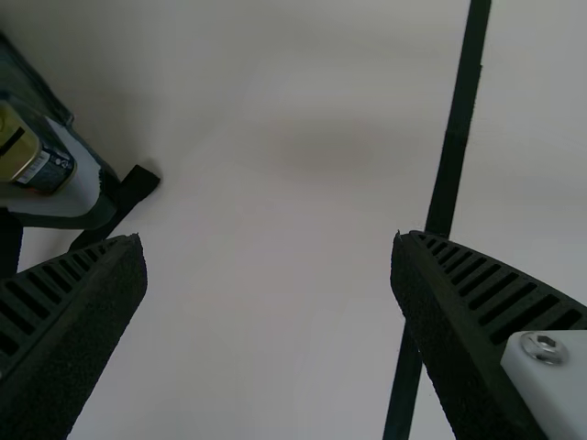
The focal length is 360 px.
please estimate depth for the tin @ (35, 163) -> about 335 millimetres
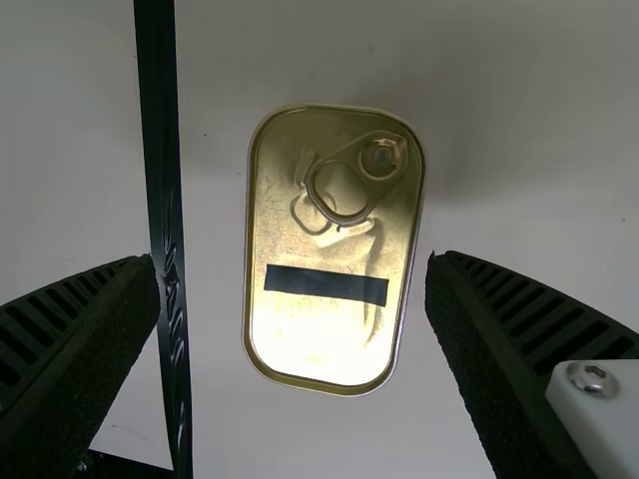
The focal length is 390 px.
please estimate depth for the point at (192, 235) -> about 193 millimetres
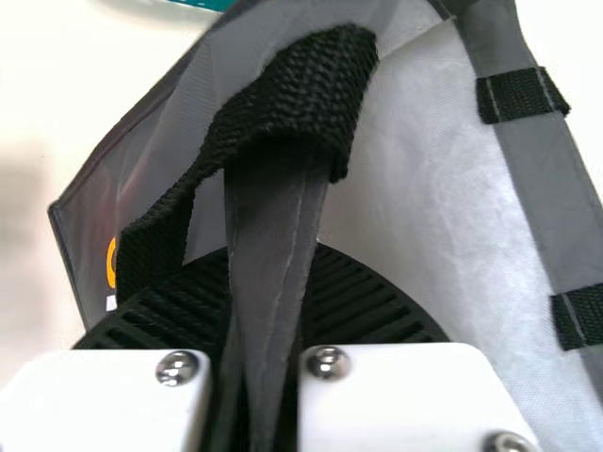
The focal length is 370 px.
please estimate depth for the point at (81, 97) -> about 441 millimetres
